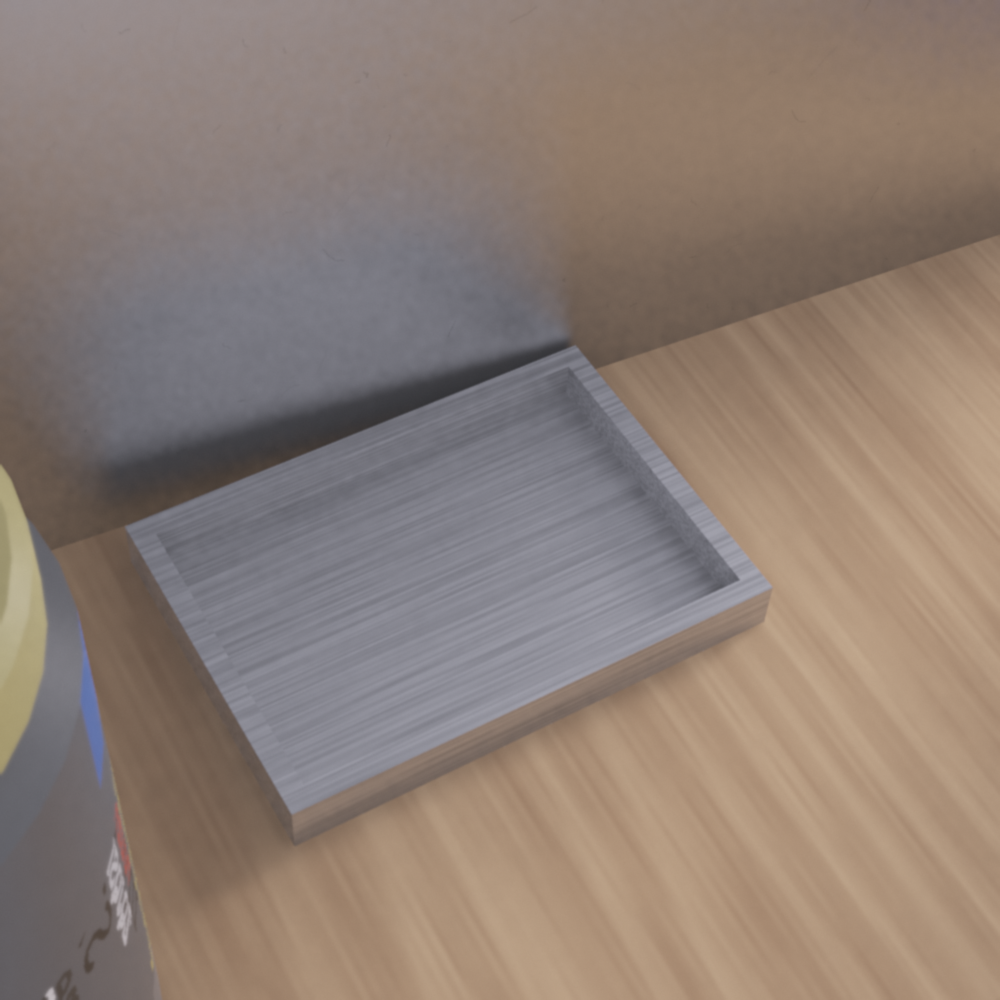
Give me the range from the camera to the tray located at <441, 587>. 0.371 m.
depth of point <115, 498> 0.374 m.
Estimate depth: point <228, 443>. 0.377 m.
